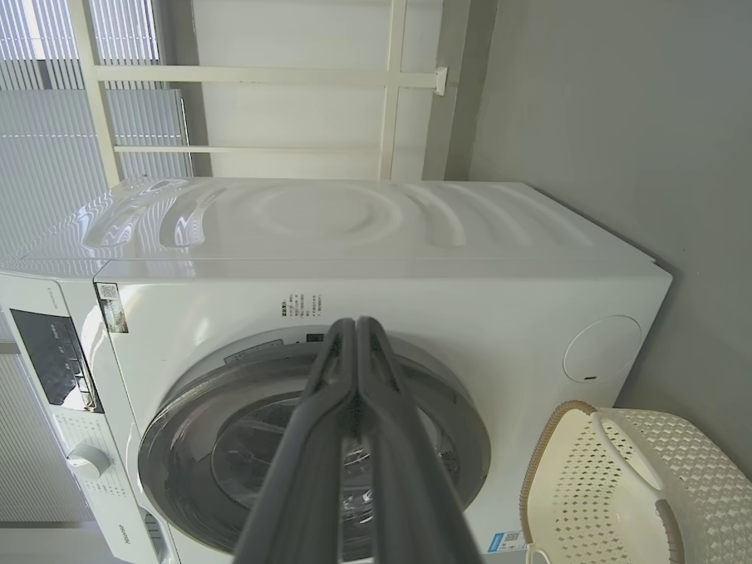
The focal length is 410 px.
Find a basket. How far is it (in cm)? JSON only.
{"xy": [696, 508], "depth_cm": 34.3}
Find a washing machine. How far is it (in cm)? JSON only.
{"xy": [175, 296], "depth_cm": 41.3}
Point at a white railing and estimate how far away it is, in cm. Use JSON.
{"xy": [390, 78], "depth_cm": 101.8}
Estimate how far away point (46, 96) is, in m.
0.99
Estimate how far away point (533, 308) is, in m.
0.45
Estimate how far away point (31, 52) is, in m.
0.95
